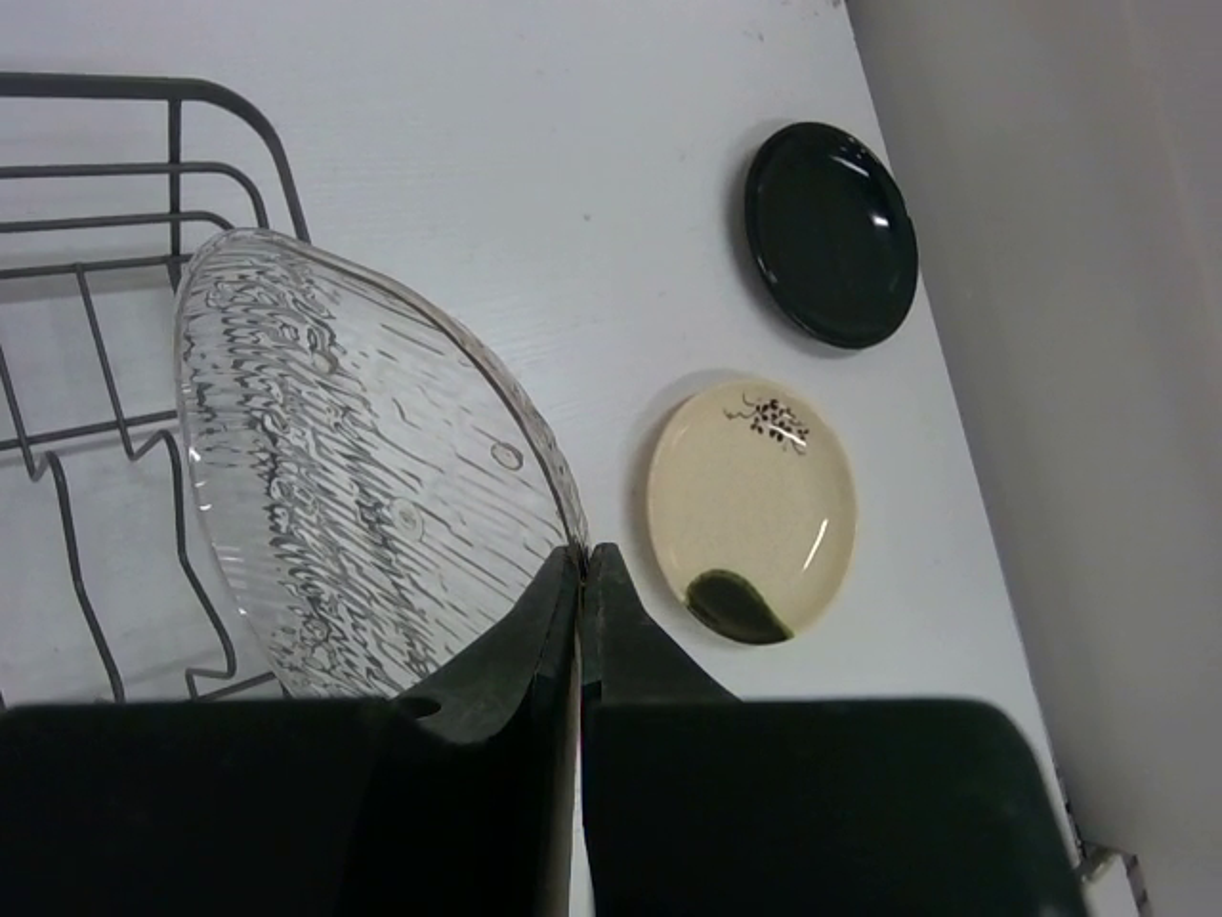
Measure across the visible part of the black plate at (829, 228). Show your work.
Physical span ≈ 14.9 cm
Opposite edges: (791, 125), (869, 344)
Apparent span = sqrt((869 - 791)^2 + (344 - 125)^2) = 232 px
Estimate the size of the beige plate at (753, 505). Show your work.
Physical span ≈ 15.0 cm
Opposite edges: (752, 381), (752, 642)
Apparent span = 642 - 381 = 261 px
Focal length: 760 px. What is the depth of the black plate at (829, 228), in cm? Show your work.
Distance from the camera = focal length * physical span / apparent span = 760 * 14.9 / 232 = 48.8 cm
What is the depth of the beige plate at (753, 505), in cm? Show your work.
Distance from the camera = focal length * physical span / apparent span = 760 * 15.0 / 261 = 43.7 cm
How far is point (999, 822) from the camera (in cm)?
3.0
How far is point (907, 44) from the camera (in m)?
0.565
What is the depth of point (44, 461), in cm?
28.7
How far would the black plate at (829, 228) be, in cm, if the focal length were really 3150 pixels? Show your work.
Distance from the camera = focal length * physical span / apparent span = 3150 * 14.9 / 232 = 202.3 cm
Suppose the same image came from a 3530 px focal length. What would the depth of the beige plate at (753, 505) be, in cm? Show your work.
Distance from the camera = focal length * physical span / apparent span = 3530 * 15.0 / 261 = 202.9 cm
